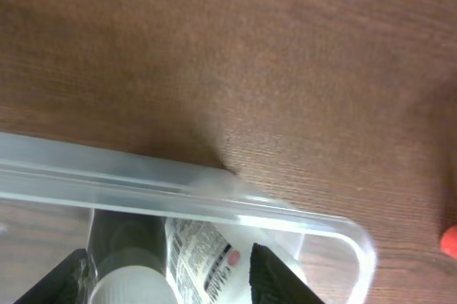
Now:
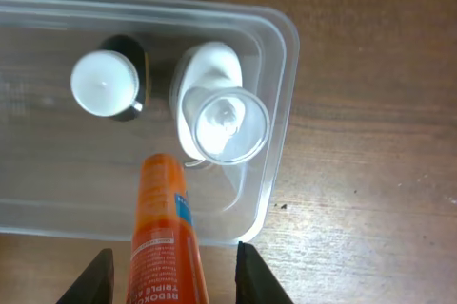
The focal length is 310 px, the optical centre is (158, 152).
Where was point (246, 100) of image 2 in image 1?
moved
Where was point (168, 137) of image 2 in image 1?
hidden
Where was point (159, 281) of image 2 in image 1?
moved
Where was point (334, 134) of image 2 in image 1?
[326, 269]
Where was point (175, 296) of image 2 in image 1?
moved
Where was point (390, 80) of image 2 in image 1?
[381, 218]
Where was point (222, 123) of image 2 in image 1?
out of view
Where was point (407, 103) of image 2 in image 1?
[392, 240]
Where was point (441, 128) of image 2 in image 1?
[415, 263]
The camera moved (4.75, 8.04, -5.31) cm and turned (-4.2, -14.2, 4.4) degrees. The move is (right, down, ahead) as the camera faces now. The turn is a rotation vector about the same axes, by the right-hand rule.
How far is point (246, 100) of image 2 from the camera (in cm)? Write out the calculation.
Match in image 1: it moved, so can't triangulate
Estimated depth ≈ 11.5 cm
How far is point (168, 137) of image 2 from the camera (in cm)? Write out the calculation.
Match in image 1: hidden, so can't triangulate
Estimated depth ≈ 26.9 cm
